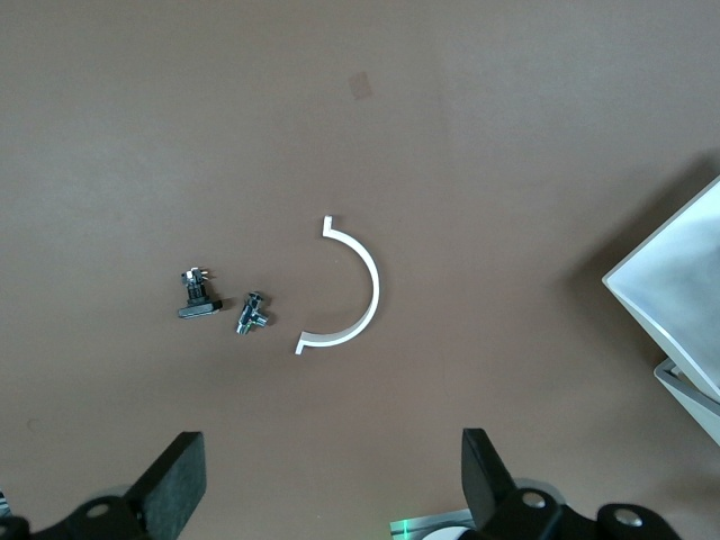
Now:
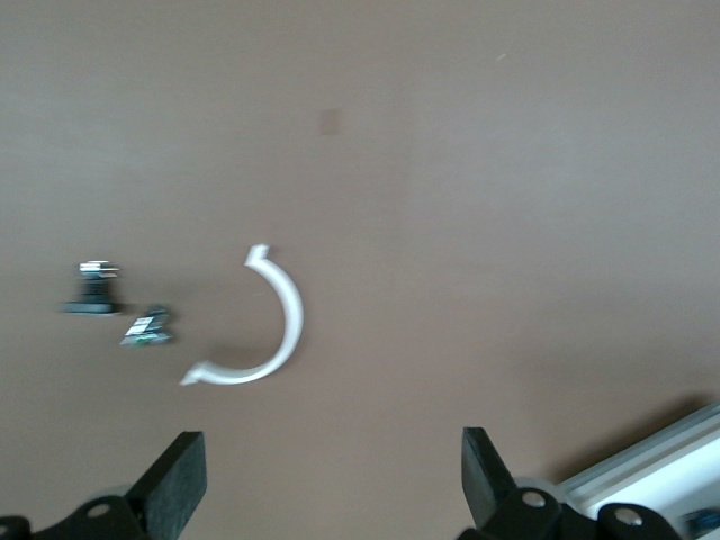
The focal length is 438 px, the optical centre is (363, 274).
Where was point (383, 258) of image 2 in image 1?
[439, 198]
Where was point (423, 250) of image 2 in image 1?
[475, 181]
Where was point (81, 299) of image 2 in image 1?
[189, 304]
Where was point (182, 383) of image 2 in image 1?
[293, 353]
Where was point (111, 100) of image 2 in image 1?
[165, 125]
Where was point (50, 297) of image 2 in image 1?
[164, 309]
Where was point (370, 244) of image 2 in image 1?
[425, 189]
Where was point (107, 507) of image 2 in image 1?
on the gripper
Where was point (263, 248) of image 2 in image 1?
[329, 219]
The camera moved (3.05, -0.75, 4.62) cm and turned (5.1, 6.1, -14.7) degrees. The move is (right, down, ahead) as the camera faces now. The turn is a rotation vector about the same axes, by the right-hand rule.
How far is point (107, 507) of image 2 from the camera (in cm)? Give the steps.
Same point in image 1: it moves with the camera, so can't triangulate
Depth: about 10.5 cm
